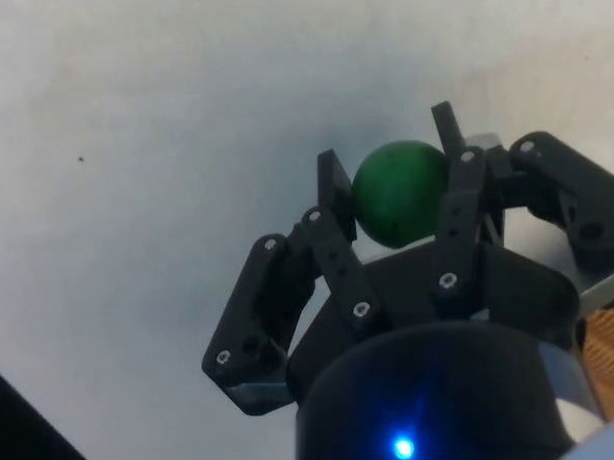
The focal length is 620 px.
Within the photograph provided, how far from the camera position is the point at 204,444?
1.720 ft

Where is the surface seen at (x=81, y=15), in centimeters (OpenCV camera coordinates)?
(-10.4, -9.9, 29.4)

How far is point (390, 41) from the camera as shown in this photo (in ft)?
0.94

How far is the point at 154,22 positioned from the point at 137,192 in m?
0.10

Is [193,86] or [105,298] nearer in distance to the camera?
[193,86]

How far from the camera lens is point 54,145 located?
1.125 feet

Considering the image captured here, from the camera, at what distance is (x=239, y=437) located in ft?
1.68

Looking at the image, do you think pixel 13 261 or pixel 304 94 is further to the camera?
pixel 13 261

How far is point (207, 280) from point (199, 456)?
214 mm

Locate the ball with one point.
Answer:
[399,192]

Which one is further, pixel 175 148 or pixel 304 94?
pixel 175 148

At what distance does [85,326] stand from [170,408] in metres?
0.10

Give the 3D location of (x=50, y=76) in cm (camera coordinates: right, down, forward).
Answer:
(-12.7, -7.6, 31.6)

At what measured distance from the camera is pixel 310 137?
1.059ft

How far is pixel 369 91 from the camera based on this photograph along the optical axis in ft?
0.99

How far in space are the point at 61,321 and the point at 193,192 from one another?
160mm

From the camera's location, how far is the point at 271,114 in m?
0.32

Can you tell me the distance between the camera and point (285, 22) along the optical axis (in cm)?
28.6
